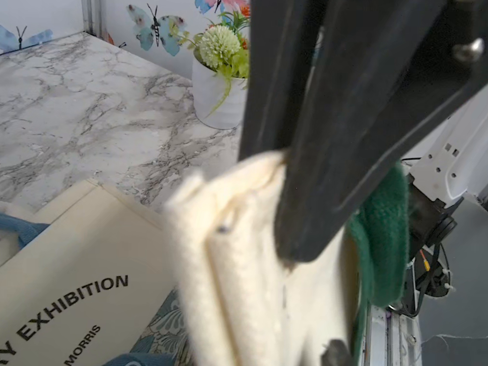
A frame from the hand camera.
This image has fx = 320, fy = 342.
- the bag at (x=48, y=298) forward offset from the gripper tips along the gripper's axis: 0.163 m
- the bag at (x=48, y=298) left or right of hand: Left
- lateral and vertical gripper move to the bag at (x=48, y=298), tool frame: 0.232 m left and 0.158 m down
